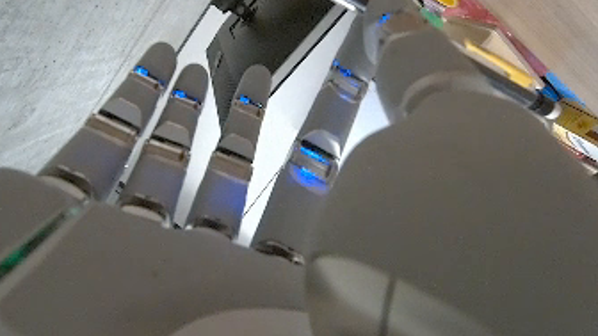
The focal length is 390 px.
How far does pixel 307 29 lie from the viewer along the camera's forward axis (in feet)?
2.48

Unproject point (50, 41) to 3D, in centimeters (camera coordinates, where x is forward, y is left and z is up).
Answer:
(92.5, 61.6, 29.0)

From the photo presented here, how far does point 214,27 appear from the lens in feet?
7.36

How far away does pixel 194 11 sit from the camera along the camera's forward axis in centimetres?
199.1

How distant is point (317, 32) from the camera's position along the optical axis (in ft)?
2.43

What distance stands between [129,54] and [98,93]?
185mm

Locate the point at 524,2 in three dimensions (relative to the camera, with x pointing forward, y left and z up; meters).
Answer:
(0.467, -0.263, 0.181)

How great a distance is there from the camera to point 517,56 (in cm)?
64.0

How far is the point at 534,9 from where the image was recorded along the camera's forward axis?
46.5 cm

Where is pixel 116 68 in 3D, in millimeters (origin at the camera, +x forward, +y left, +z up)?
(1487, 718, 364)

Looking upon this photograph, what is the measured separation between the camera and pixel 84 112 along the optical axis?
150.2 centimetres

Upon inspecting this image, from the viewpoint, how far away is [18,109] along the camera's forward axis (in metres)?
1.01

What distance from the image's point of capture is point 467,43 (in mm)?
659
